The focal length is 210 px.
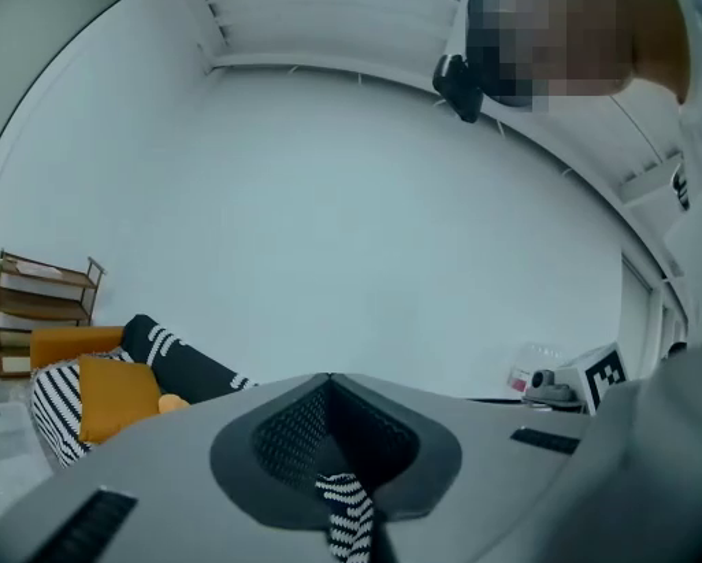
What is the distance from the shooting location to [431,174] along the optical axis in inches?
42.96

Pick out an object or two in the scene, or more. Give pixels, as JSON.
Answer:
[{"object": "square pillow", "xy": [118, 393]}]

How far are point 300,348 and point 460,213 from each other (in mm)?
1119

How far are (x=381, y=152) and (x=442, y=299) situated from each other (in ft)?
2.957

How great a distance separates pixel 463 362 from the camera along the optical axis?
0.964m

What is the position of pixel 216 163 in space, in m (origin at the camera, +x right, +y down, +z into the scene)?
(-0.862, -0.762, 1.060)

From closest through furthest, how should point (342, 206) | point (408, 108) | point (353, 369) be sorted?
point (353, 369)
point (342, 206)
point (408, 108)

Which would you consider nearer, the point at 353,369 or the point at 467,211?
the point at 353,369

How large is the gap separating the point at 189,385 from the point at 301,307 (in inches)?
28.35

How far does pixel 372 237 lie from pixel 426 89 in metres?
1.170

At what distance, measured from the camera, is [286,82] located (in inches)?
45.89

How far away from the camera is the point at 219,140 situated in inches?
42.62

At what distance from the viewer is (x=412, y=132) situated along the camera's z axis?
44.35 inches

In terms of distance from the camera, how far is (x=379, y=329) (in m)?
0.979

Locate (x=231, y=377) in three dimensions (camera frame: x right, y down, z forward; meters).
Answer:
(-0.580, 0.485, 0.885)

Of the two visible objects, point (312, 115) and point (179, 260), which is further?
point (312, 115)

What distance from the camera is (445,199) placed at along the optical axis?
1075 millimetres

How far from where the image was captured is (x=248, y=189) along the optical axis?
104.5cm
